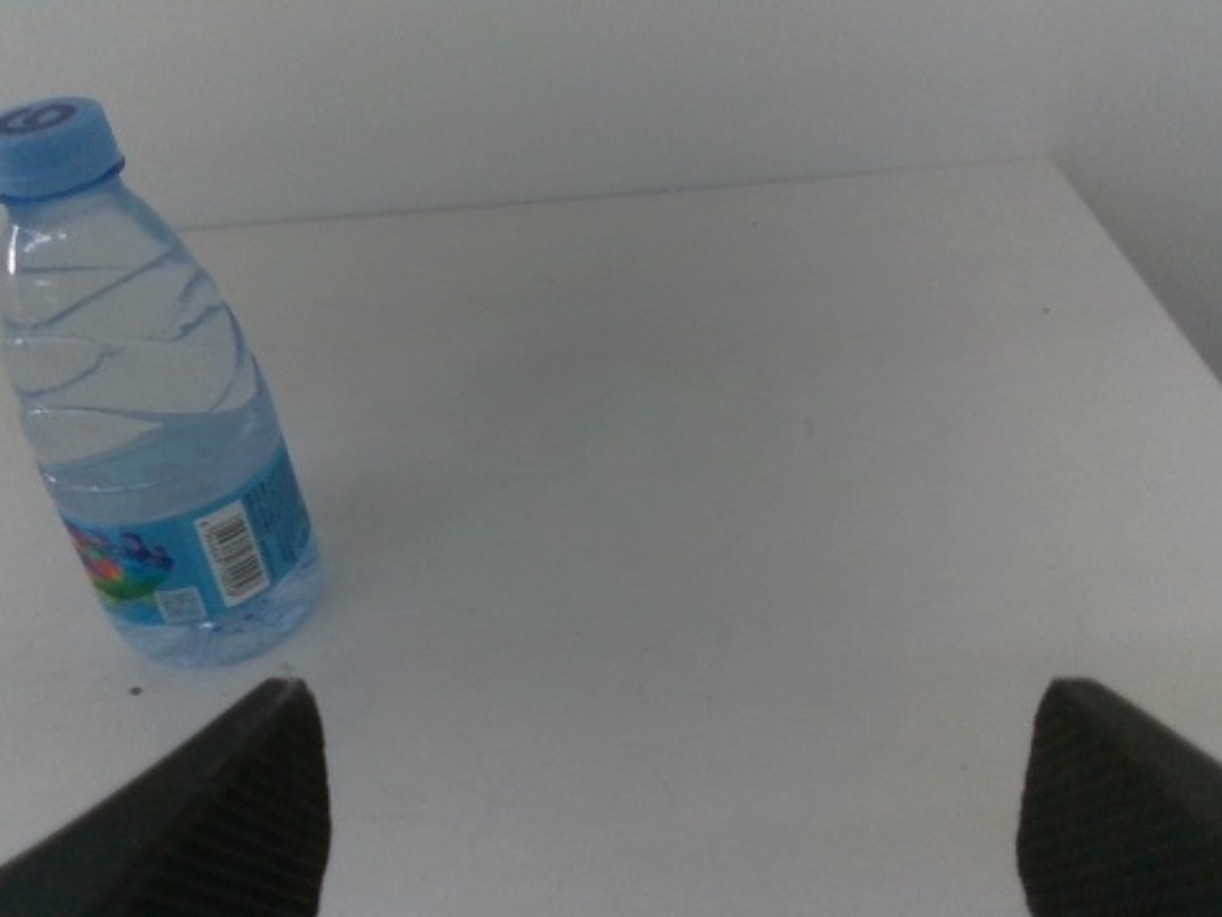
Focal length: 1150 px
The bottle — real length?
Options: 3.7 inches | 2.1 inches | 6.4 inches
6.4 inches
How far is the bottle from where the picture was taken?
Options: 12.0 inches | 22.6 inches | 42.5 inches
12.0 inches
